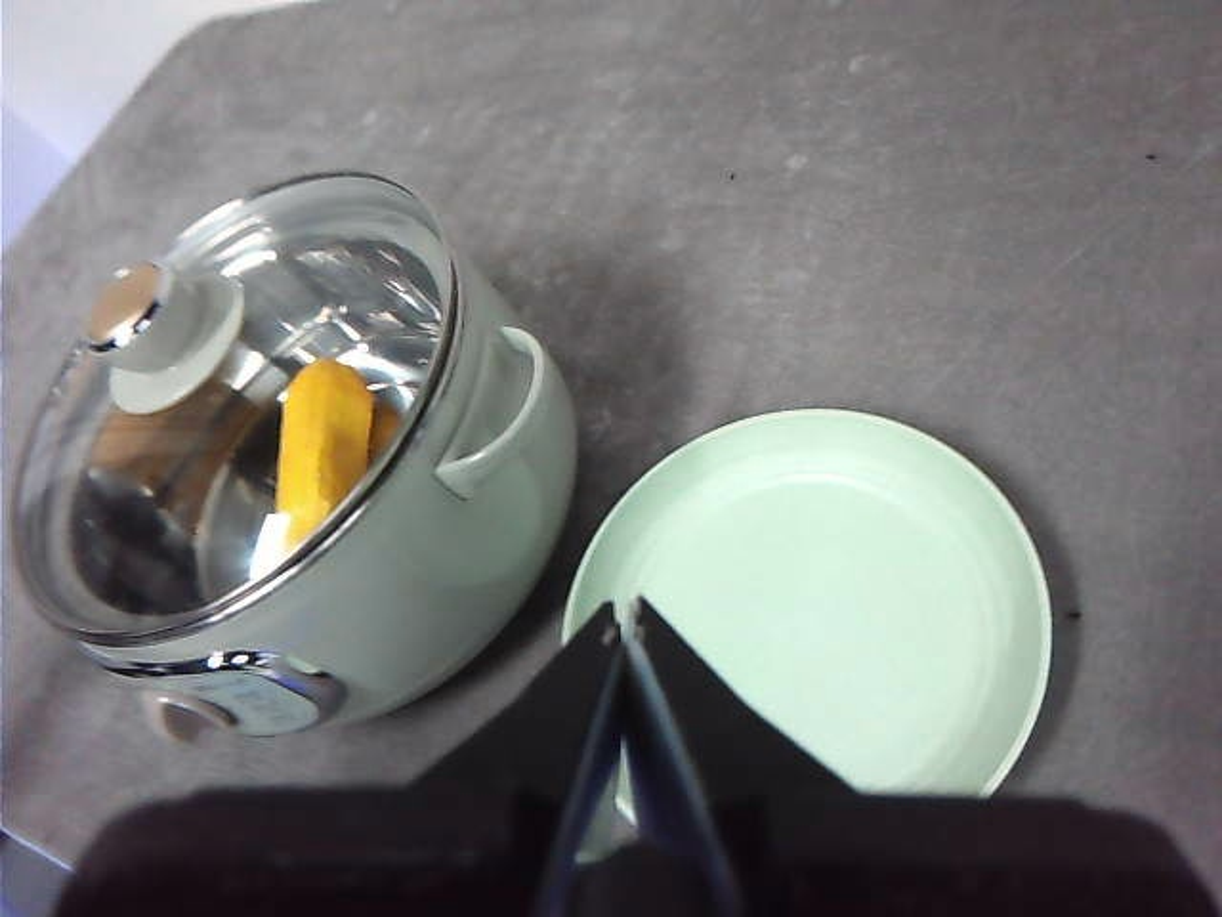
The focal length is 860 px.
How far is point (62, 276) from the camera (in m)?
0.826
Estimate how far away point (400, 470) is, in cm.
32.8
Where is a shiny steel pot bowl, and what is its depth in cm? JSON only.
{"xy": [146, 488], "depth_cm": 43.1}
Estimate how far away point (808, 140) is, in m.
0.529
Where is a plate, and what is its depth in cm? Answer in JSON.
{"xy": [842, 564], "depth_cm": 37.8}
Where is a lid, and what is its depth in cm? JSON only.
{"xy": [193, 463], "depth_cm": 45.7}
